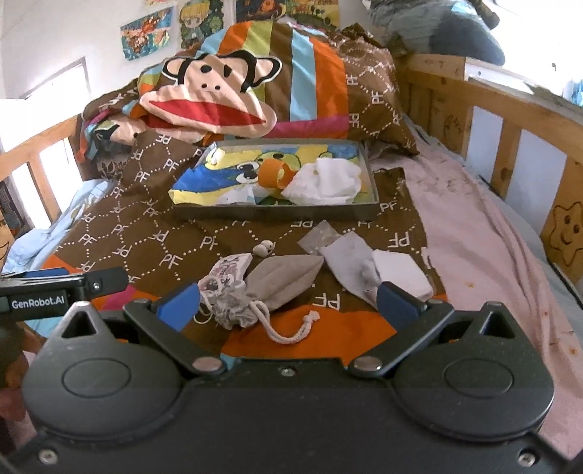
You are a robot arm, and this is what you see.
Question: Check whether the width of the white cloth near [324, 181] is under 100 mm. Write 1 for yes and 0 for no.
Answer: 0

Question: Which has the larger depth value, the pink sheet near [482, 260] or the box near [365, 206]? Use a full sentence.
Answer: Comparing the box near [365, 206] and the pink sheet near [482, 260], the more distant object is the box.

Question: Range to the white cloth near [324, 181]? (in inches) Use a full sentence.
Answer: The white cloth near [324, 181] sits 18.7 in from the camera.

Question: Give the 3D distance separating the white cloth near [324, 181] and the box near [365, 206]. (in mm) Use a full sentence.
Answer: distance from the white cloth near [324, 181] to the box near [365, 206] is roughly 88 mm

